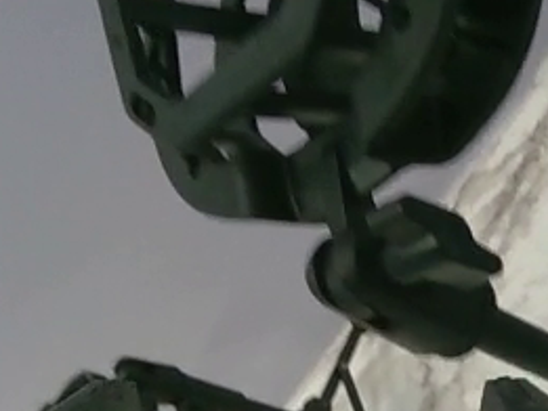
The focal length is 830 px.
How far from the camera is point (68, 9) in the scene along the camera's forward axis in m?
0.490

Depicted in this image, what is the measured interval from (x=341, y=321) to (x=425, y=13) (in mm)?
516

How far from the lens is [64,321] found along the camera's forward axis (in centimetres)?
59.0

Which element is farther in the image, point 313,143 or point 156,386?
point 156,386

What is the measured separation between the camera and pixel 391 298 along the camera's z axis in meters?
0.162

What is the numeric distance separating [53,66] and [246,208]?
35.4cm

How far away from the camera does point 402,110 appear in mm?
147

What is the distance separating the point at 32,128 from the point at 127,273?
12.1 cm

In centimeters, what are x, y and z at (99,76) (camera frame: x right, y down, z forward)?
(-10.3, -7.6, 51.3)

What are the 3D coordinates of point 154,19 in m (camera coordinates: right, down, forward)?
(-0.027, -0.042, 0.198)

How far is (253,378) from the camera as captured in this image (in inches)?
25.70

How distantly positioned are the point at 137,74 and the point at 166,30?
1.6cm

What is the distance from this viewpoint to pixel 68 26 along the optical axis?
1.623 ft

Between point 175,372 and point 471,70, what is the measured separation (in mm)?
346

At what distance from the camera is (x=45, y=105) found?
514mm

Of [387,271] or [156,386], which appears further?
[156,386]

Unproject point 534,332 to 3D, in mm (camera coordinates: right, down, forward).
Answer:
(62, 30, 189)

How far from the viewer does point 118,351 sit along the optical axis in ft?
2.010

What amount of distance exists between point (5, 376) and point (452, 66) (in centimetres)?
52.1

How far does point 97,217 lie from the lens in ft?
1.828
